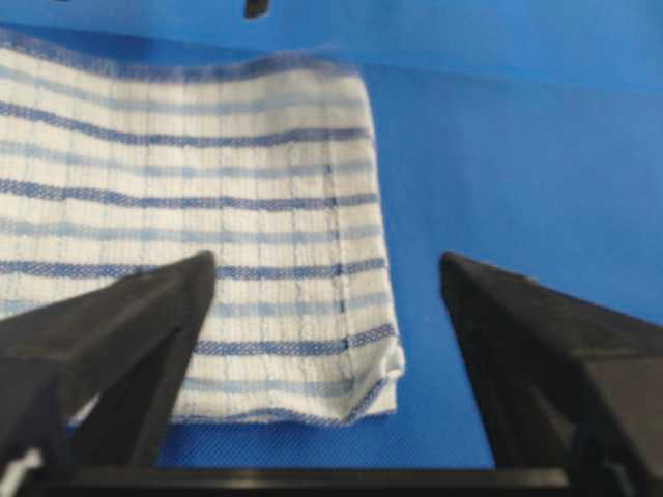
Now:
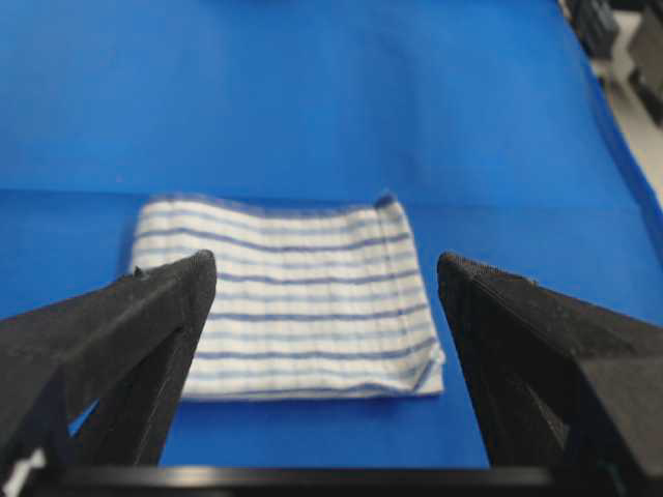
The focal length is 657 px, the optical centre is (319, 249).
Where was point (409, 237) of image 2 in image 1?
[369, 136]
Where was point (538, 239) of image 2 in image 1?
[568, 145]
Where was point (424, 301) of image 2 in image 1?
[381, 254]
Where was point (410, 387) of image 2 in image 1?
[341, 417]
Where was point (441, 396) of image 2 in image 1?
[391, 416]
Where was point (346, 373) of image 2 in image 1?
[235, 381]
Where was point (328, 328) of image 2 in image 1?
hidden
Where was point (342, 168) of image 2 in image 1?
out of view
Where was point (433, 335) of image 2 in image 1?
[390, 320]
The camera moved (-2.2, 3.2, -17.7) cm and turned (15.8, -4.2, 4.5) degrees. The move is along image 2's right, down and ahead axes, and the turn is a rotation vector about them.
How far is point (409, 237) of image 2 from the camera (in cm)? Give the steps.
Same point in image 1: (369, 136)
Lens distortion: small
Corrected for the turn = (369, 136) rotated by (-15.8, 4.2, -4.5) degrees = (415, 313)
Disparity in y = 313 - 237 = 76 px
Pixels from centre = 313 - 249 = 64 px
Depth = (focal length · move down - pixels from centre · move ahead) / disparity = (657 · 3.2 - 64 · (-17.7)) / 76 = (2102.4 - (-1132.8)) / 76 = 3235.2 / 76 = 42.6 cm
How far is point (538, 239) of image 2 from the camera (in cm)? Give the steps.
Same point in image 1: (568, 145)
Lens distortion: small
Corrected for the turn = (568, 145) rotated by (-15.8, 4.2, -4.5) degrees = (620, 305)
Disparity in x = 620 - 538 = 82 px
Pixels from centre = 620 - 319 = 301 px
Depth = (focal length · move right - pixels from centre · move ahead) / disparity = (657 · (-2.2) - 301 · (-17.7)) / 82 = (-1445.4 - (-5327.7)) / 82 = 3882.3 / 82 = 47.3 cm
